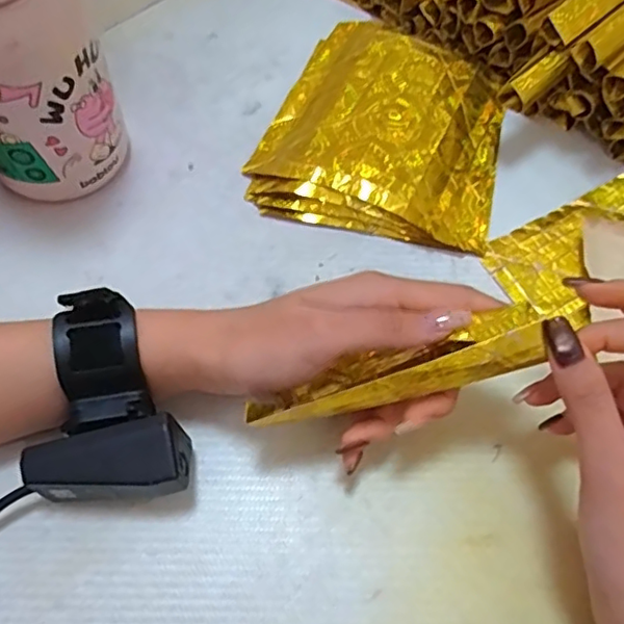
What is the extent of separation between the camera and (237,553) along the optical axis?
28.7 cm

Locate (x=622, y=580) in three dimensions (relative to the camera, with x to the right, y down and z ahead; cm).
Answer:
(11.4, 9.9, 22.5)

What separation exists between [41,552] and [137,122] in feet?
0.884

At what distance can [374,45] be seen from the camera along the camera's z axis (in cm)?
42.0

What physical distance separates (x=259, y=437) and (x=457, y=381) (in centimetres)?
10.9

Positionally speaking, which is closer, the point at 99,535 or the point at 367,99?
the point at 99,535

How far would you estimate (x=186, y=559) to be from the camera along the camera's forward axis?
286 mm

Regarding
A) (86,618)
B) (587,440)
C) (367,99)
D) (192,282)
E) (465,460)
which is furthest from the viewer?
(367,99)

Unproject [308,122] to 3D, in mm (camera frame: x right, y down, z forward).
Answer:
(-2, -124, 400)

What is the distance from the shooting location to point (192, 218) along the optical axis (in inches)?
14.71

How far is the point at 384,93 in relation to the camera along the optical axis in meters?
0.398

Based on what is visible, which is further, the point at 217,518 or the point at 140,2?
the point at 140,2

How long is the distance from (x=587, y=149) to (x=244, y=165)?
0.743ft

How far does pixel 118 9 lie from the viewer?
1.495 ft

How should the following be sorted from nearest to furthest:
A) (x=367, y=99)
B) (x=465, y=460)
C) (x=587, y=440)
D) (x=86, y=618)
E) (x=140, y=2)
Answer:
(x=587, y=440) < (x=86, y=618) < (x=465, y=460) < (x=367, y=99) < (x=140, y=2)

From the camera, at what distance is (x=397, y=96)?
1.302 feet

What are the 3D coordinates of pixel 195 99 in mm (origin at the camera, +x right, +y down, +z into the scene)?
(-81, -147, 422)

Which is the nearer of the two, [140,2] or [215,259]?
[215,259]

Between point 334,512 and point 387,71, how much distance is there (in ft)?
0.926

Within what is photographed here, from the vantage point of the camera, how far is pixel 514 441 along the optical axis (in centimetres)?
31.2

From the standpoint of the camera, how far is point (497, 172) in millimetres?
398

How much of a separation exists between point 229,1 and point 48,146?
227 millimetres

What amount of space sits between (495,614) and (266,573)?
104mm
